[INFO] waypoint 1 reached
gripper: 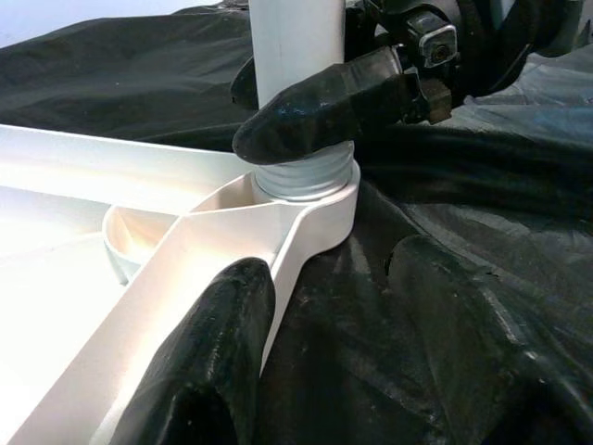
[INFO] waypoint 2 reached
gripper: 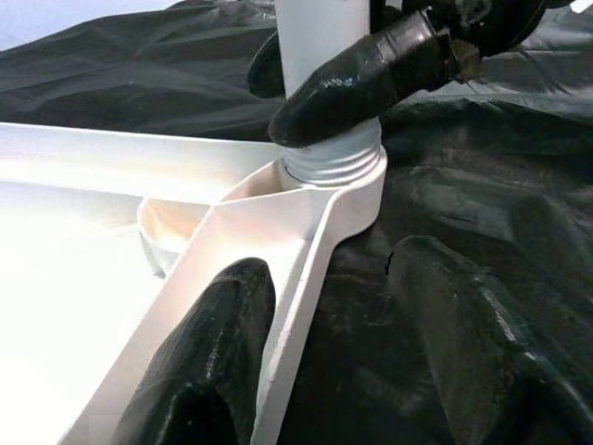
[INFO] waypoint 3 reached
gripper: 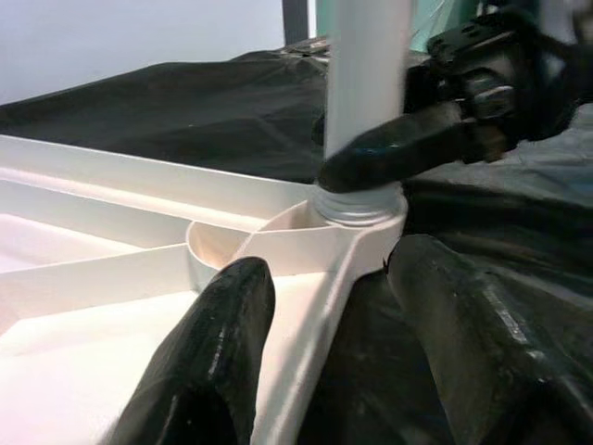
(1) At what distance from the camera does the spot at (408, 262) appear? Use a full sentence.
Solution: The camera is separated from the spot at (408, 262) by 0.096 metres.
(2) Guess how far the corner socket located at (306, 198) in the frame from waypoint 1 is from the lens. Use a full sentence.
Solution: The estimated depth of the corner socket located at (306, 198) in the frame from waypoint 1 from the camera is 0.168 metres.
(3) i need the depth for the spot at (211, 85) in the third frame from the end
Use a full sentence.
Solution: Looking through the camera, the spot at (211, 85) in the third frame from the end is about 0.317 metres away.
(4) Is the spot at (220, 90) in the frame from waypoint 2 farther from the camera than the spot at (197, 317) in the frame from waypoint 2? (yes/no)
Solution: yes
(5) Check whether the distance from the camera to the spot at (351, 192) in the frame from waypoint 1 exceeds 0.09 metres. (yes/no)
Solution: yes
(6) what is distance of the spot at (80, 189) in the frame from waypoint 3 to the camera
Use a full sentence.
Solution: From the lens, the spot at (80, 189) in the frame from waypoint 3 is about 0.256 metres away.
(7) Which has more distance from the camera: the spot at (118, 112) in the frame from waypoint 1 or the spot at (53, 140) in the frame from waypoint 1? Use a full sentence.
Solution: Comparing the spot at (118, 112) in the frame from waypoint 1 and the spot at (53, 140) in the frame from waypoint 1, the more distant object is the spot at (118, 112) in the frame from waypoint 1.
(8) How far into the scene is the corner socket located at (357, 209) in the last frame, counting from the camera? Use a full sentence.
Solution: Measured from the camera, the corner socket located at (357, 209) in the last frame is 0.184 metres away.
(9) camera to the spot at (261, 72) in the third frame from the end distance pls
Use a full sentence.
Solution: Looking through the camera, the spot at (261, 72) in the third frame from the end is about 0.150 metres away.
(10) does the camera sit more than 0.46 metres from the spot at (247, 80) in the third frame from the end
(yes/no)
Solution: no
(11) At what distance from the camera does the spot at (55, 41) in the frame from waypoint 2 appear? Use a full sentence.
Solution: From where the picture was taken, the spot at (55, 41) in the frame from waypoint 2 is about 0.412 metres away.
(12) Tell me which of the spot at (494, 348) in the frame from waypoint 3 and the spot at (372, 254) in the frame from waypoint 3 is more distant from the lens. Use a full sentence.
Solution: Seen from the camera, of the spot at (494, 348) in the frame from waypoint 3 and the spot at (372, 254) in the frame from waypoint 3 the further one is the spot at (372, 254) in the frame from waypoint 3.
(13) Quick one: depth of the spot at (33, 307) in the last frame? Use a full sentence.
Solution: Along the camera's viewing axis, the spot at (33, 307) in the last frame is 0.168 metres out.
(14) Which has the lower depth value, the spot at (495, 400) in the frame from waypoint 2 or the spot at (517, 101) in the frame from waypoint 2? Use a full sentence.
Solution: Between the spot at (495, 400) in the frame from waypoint 2 and the spot at (517, 101) in the frame from waypoint 2, the one closer to the camera is the spot at (495, 400) in the frame from waypoint 2.
